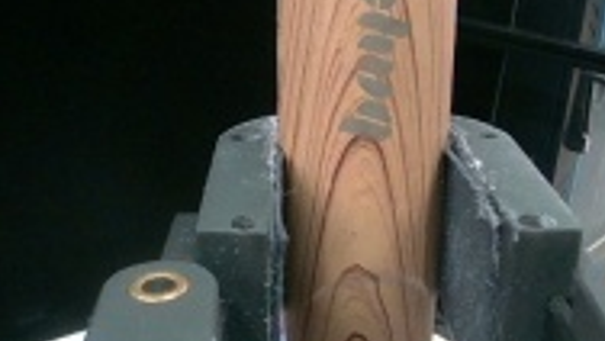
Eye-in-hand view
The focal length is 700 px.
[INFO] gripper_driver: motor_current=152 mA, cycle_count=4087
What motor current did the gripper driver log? 152 mA
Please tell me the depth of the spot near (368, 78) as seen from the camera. I'd estimate 0.09 metres.
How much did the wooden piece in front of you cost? Can't tell from the photo.
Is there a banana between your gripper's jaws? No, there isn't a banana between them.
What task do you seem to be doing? I seem to be gripping or handling a piece of wood with printed lettering on it.
